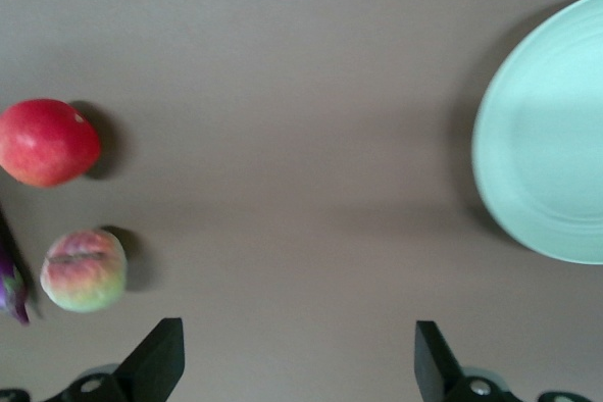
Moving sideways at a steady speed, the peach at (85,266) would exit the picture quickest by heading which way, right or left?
Left.
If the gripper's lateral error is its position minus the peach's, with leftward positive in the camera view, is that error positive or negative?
Negative.
